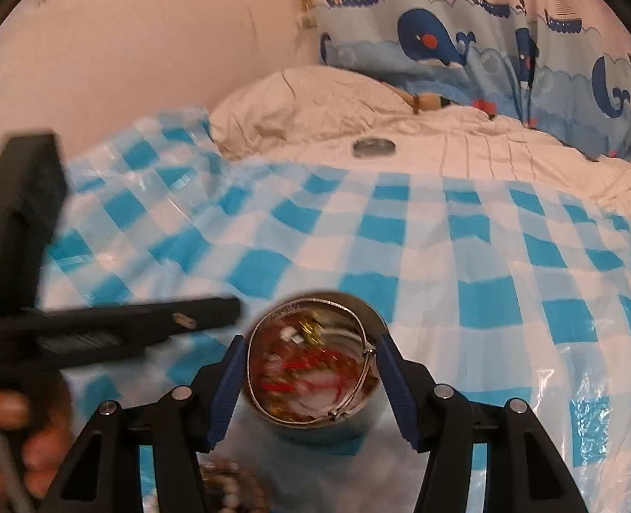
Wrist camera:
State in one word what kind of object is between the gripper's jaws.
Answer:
Tin
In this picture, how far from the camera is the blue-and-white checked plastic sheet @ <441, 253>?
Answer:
25.7 centimeters
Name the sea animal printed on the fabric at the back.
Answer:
Whale
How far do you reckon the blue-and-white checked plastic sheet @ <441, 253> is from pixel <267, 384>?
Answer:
20.9 centimeters
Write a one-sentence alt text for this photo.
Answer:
A black gripper with blue-tipped jaws reaches around a round metal tin of red and gold items above a blue-and-white checked plastic sheet.
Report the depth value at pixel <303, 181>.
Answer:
42.0 centimeters
